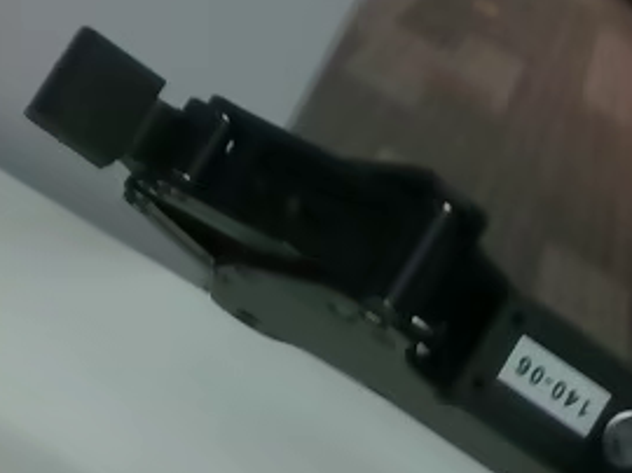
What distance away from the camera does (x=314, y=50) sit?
24.94 inches

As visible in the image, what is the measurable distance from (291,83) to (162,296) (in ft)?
0.364

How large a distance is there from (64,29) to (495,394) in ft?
1.355

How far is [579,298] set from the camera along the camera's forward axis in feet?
9.089

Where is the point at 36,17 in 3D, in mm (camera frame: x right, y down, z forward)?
(-128, -100, 653)

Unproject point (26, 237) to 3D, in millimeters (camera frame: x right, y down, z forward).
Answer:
(-124, 0, 605)

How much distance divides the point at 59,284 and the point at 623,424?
340 mm

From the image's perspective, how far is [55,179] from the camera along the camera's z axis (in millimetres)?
675

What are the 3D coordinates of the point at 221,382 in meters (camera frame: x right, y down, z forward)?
(-0.038, 0.060, 0.578)

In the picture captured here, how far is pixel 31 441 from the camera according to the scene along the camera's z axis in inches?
18.91

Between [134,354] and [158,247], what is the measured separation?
0.385 feet

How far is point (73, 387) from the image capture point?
52.2 cm

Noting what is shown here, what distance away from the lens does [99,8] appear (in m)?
0.646

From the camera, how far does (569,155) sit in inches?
141.84

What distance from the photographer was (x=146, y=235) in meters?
0.675

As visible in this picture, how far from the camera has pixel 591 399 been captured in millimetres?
290

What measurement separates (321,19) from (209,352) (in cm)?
15.3
